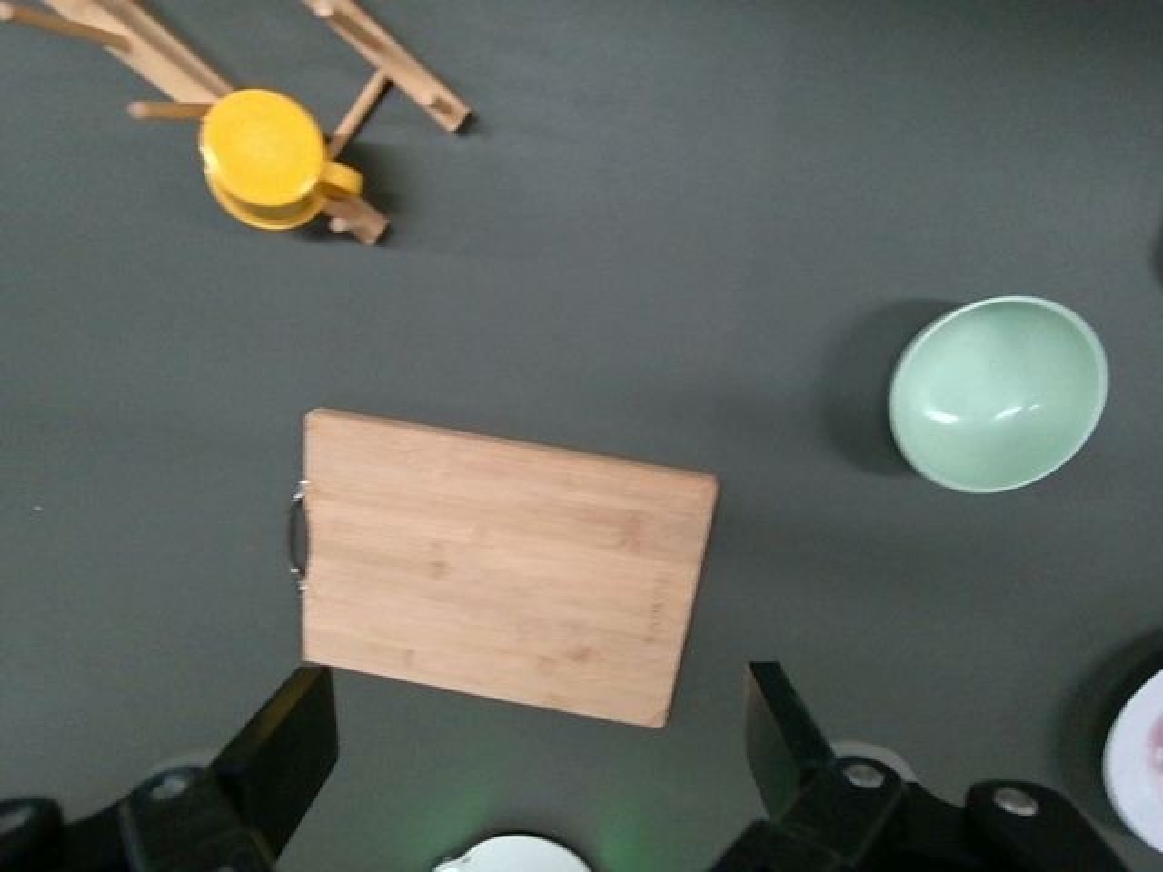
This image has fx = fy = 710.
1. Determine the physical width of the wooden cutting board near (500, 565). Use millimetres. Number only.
330
